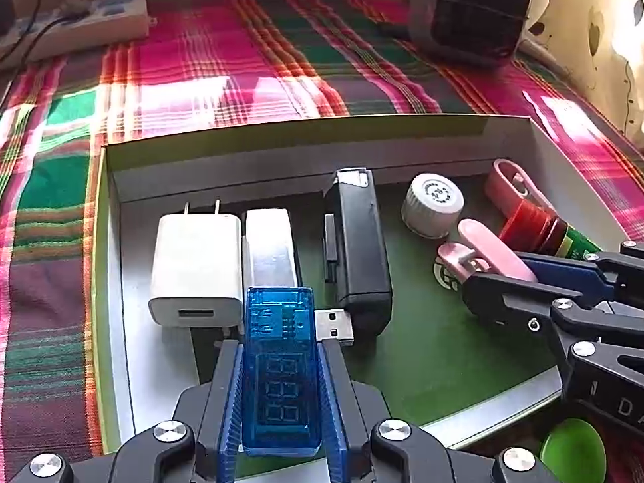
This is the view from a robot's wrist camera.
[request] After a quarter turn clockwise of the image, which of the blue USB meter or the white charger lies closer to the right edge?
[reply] the white charger
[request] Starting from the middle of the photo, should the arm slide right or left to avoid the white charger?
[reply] right
